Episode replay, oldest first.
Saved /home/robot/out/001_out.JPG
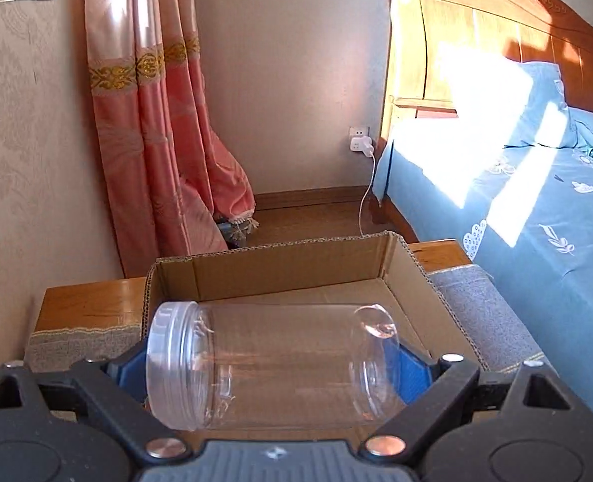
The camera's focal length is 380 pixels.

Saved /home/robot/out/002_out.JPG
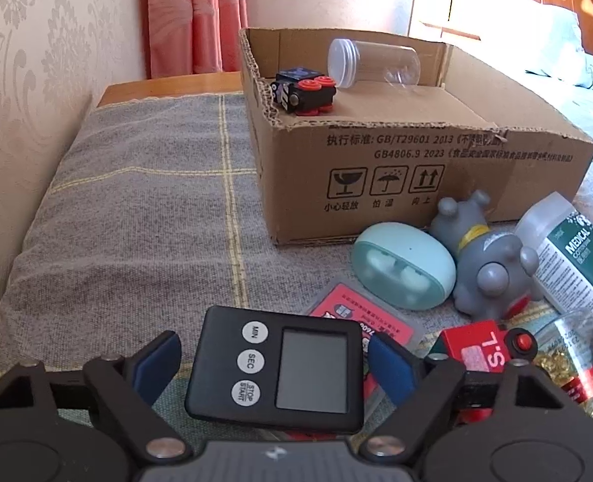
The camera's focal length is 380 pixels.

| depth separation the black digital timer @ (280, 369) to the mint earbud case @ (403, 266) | 4.7cm |
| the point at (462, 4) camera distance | 112.3cm |
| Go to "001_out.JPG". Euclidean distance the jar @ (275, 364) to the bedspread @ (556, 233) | 88.2cm |
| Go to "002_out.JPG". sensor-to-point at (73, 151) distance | 27.5cm |
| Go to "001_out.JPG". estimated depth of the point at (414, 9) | 109.9cm |
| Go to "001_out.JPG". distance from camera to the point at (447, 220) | 103.4cm |
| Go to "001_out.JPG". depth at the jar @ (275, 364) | 12.7cm |
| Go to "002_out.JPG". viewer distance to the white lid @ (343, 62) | 34.3cm |
